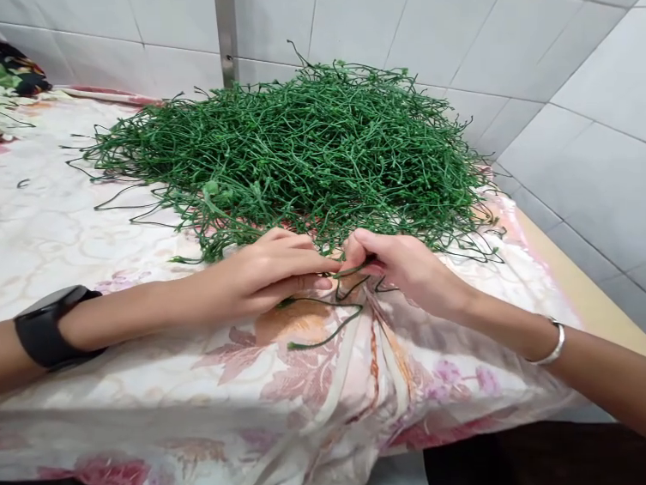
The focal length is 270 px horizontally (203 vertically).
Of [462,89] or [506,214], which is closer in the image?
[506,214]

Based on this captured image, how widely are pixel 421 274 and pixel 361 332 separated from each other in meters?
0.092

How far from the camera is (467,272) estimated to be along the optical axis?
28.8 cm

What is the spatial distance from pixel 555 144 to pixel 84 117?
88.9 cm

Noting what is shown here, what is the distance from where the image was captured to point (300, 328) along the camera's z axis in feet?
0.738

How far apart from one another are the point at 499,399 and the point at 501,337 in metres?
0.075

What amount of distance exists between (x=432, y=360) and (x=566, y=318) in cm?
15.9

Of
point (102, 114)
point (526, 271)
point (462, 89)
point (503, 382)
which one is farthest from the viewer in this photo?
point (462, 89)

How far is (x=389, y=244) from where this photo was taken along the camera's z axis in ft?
0.576

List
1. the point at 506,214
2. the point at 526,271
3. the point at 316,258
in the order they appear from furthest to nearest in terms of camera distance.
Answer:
the point at 506,214, the point at 526,271, the point at 316,258

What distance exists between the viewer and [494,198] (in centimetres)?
38.8

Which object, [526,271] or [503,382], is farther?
[526,271]

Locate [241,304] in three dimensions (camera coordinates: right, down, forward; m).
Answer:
(-0.050, 0.048, 0.176)

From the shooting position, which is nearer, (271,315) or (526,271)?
(271,315)

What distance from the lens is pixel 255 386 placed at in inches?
7.89

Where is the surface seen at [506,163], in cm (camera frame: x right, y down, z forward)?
(47.4, -27.0, 65.6)

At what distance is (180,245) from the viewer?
10.77 inches

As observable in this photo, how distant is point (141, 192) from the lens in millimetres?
315

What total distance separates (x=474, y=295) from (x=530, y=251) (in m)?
0.200

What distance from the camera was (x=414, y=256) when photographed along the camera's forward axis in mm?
174

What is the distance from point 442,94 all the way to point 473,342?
60.5 centimetres

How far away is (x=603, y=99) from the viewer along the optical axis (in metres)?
0.431

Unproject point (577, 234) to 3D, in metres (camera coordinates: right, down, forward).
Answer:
(0.488, -0.023, 0.509)
